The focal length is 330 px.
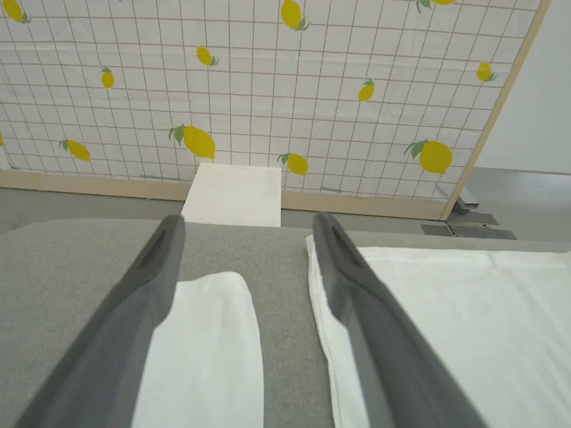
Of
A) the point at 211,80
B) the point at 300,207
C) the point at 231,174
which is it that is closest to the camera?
the point at 211,80

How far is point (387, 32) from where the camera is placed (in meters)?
0.68

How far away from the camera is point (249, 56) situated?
691 millimetres

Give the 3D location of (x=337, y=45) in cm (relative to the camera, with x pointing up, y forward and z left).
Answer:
(35.1, 68.9, -10.7)

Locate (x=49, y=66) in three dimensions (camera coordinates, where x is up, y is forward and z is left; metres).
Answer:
(0.348, 0.675, 0.548)

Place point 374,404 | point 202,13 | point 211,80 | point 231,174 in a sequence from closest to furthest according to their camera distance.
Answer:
point 374,404, point 202,13, point 211,80, point 231,174

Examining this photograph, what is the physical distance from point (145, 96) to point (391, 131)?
0.59m

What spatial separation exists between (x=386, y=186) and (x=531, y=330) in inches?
25.43

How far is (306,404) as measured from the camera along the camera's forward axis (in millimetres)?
233

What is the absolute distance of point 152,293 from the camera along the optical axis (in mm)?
84

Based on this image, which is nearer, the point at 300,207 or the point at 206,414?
the point at 206,414

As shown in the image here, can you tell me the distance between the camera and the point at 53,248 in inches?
13.09

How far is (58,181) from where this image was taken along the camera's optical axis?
89.5cm

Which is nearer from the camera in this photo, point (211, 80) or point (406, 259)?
point (406, 259)

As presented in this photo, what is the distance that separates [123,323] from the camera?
7.4cm

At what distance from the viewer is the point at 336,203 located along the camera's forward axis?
3.146 feet

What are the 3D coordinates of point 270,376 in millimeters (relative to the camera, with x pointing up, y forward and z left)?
(-119, 245, 11)

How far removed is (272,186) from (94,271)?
545 millimetres

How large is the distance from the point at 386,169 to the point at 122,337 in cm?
88.0

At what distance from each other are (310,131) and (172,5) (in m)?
0.41

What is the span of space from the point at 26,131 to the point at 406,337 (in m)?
1.05

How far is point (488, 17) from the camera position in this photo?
26.24 inches

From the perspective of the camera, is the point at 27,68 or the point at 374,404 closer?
the point at 374,404
